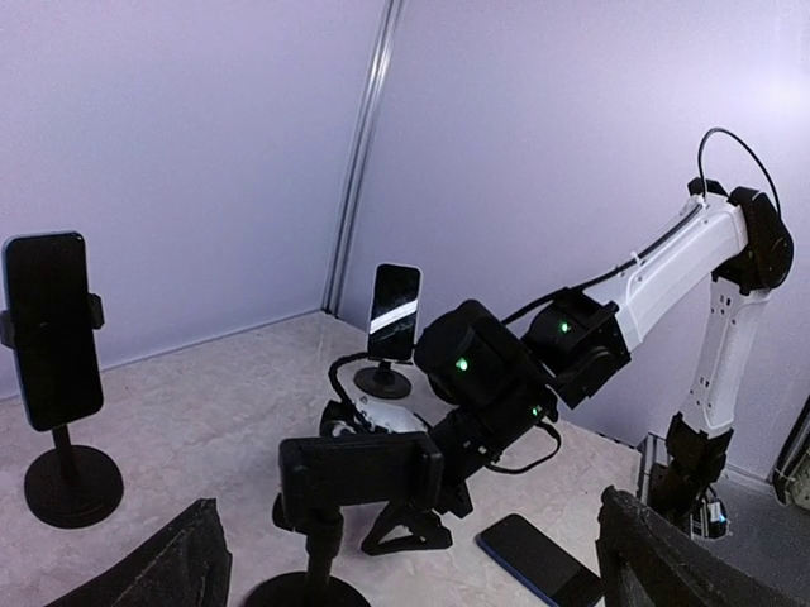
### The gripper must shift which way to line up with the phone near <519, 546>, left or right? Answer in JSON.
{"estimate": "right"}

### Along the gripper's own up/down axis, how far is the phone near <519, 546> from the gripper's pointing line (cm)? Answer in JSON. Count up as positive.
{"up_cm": -33.0}

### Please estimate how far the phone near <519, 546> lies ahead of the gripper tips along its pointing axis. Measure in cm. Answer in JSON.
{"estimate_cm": 20.0}

